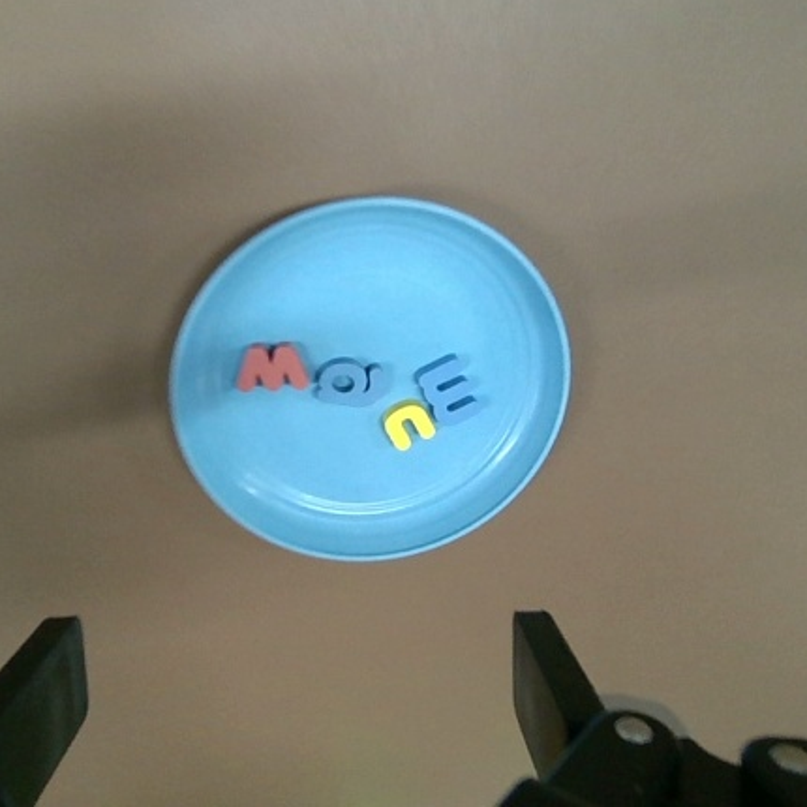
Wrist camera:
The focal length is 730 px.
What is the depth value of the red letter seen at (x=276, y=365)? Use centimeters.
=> About 35.6 centimeters
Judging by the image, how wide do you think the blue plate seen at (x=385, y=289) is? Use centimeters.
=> About 19.3 centimeters
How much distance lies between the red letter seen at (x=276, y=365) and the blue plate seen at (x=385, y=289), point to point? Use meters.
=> About 0.064 meters
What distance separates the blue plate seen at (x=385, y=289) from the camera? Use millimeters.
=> About 353 millimeters
